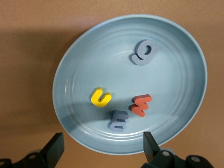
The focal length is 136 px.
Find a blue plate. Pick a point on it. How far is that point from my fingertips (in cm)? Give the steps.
Where the fingertips would meet: pixel (103, 133), depth ≈ 16.4 cm
Blue plate: pixel (182, 45), depth ≈ 16.4 cm
Ahead = object depth − fingertip depth = 16.4 − 16.4 = 0.0 cm
Right of the fingertips ≈ 9.6 cm
Down from the fingertips ≈ -10.7 cm
Total distance = √(ahead² + right² + down²) = √(0.0² + 9.6² + (-10.7)²) = 14.4 cm
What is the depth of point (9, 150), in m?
0.213
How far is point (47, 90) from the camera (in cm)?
18.0
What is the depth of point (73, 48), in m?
0.139
